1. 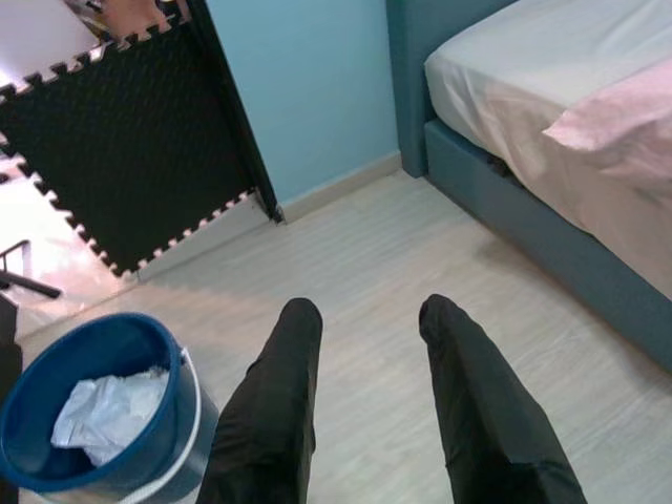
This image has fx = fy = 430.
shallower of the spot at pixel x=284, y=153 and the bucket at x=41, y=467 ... bucket at x=41, y=467
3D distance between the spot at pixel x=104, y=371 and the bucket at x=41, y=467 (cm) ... 17.1
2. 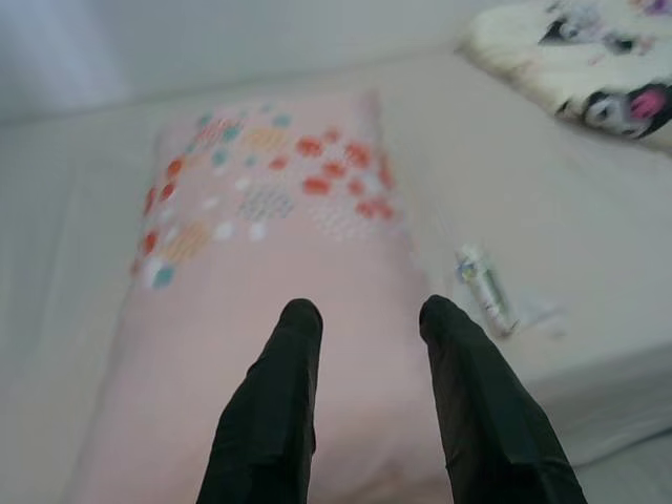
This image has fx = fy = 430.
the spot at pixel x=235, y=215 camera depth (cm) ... 45.9
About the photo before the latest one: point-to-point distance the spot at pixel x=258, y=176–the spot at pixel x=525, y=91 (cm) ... 63.8
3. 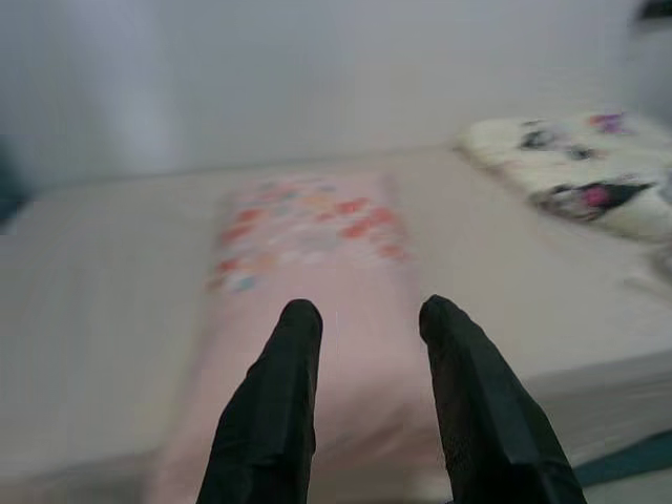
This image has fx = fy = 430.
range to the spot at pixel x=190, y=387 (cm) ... 52.1
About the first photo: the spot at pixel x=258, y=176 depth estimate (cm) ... 109.5
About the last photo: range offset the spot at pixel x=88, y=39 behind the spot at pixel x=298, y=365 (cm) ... 87.9
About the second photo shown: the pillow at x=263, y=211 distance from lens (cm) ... 45.9
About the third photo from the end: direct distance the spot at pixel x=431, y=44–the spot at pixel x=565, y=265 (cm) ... 57.5
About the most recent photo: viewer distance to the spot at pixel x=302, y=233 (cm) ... 67.4
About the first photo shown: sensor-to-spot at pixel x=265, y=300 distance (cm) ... 102.3
